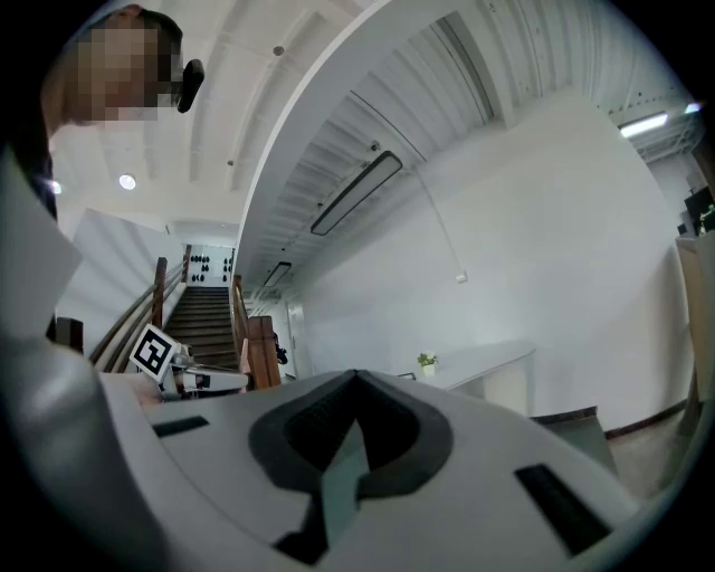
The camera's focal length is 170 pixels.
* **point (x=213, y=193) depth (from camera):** 3.4 metres
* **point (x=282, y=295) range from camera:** 4.2 metres
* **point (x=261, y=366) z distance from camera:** 0.9 metres
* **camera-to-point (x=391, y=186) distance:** 1.8 metres
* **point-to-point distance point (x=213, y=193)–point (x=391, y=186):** 4.8 metres
